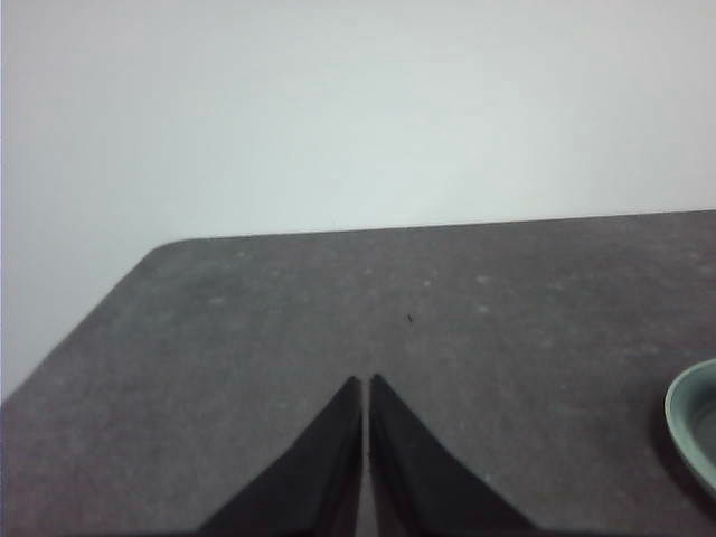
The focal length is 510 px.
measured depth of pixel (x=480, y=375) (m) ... 0.419
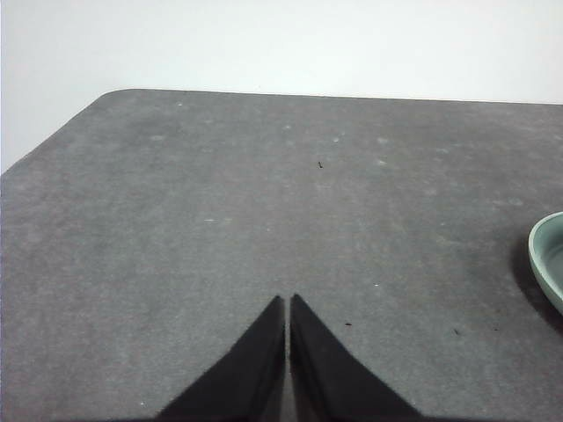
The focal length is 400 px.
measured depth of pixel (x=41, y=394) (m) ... 0.219
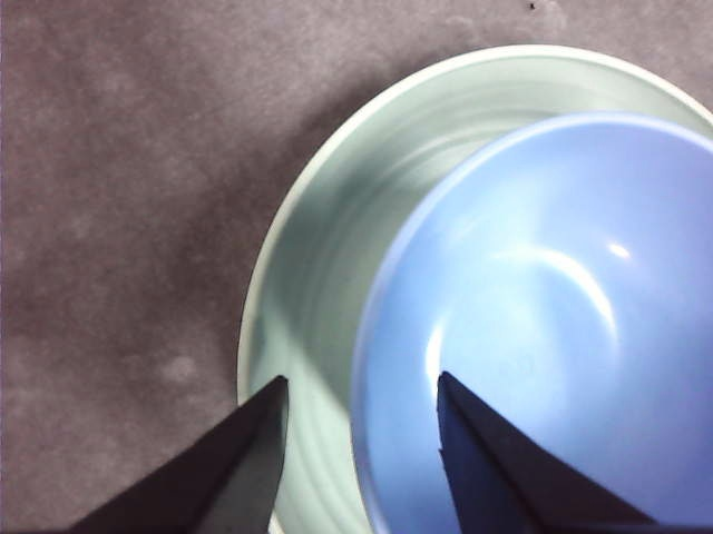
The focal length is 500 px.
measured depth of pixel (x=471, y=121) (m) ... 0.168
